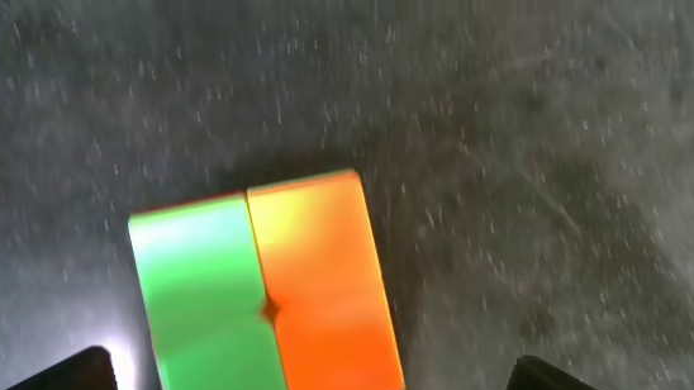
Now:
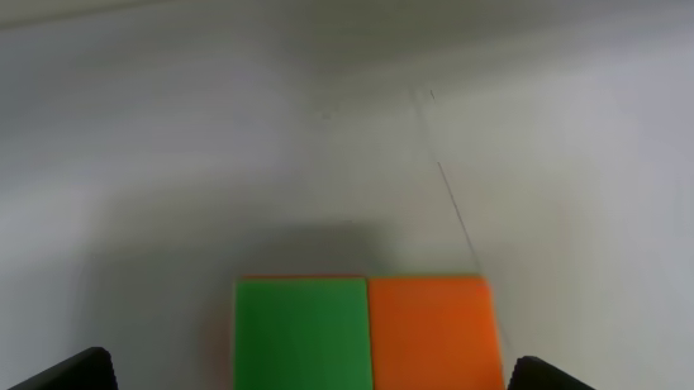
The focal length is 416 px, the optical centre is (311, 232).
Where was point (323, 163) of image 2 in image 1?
out of view
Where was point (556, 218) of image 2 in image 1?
out of view
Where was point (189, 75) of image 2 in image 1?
out of view
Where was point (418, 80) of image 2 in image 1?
out of view
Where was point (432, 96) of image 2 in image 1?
out of view
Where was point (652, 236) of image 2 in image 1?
out of view
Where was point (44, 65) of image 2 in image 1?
out of view
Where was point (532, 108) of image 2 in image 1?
out of view
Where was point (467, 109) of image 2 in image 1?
out of view
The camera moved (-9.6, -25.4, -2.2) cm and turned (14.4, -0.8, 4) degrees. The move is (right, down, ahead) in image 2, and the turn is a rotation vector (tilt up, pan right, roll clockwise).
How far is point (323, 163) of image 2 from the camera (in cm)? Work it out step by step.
Match in image 1: out of view, so can't triangulate
Depth by eye ≈ 15.3 cm
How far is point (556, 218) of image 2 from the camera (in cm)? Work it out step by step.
Match in image 1: out of view, so can't triangulate
Depth by eye ≈ 16.2 cm
